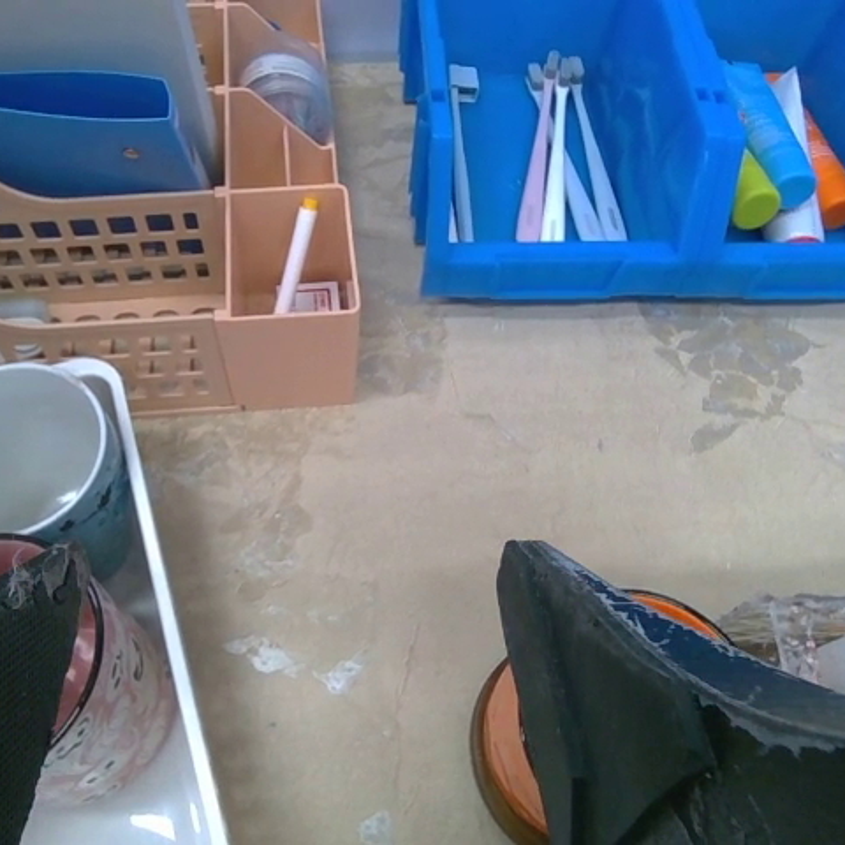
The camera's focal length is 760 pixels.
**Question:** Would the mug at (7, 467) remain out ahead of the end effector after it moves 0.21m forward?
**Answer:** nope

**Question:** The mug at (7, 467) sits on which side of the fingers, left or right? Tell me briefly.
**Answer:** Should be left.

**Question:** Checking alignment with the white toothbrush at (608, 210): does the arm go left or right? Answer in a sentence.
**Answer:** The answer is right.

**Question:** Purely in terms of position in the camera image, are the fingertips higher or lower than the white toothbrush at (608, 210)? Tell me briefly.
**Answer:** In the camera image, the fingertips appear lower than the white toothbrush at (608, 210).

